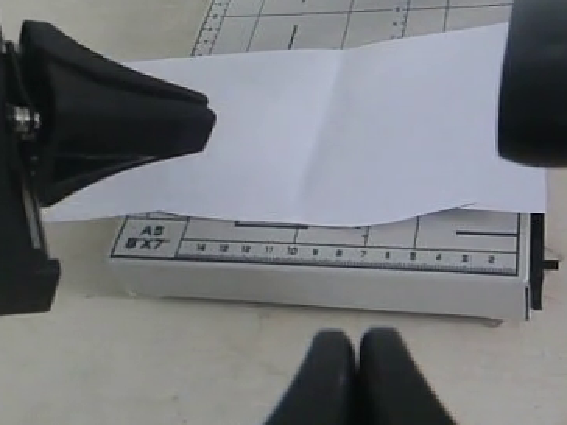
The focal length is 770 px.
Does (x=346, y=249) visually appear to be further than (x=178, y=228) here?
No

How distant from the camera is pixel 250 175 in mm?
344

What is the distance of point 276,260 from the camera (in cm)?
31.5

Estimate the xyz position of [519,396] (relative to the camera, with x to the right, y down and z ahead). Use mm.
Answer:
(91, 71, 294)

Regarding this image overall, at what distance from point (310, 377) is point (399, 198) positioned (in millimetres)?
218

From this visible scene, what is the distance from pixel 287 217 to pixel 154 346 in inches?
3.37

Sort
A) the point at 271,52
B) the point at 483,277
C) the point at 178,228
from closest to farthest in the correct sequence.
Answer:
the point at 483,277, the point at 178,228, the point at 271,52

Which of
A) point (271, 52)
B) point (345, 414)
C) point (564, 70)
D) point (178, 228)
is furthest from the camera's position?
point (271, 52)

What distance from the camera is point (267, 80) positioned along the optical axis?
37.7 centimetres

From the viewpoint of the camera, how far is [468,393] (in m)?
0.30

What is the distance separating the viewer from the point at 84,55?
297mm

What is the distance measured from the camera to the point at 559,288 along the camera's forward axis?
12.32 inches

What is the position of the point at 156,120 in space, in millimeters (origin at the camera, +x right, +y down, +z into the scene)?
(-49, -36, 306)

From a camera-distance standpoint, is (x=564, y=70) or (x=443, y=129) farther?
(x=443, y=129)

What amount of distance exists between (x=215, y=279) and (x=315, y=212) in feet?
0.17

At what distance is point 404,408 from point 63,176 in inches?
8.99

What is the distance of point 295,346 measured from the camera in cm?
33.3

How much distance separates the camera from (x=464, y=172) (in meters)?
0.31

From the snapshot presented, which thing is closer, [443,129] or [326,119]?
[443,129]

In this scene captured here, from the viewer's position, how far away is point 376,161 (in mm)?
328

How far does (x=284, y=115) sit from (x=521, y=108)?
24.0 centimetres

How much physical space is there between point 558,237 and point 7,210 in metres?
0.22

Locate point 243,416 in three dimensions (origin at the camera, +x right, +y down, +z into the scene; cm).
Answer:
(-1.6, 8.2, 32.1)
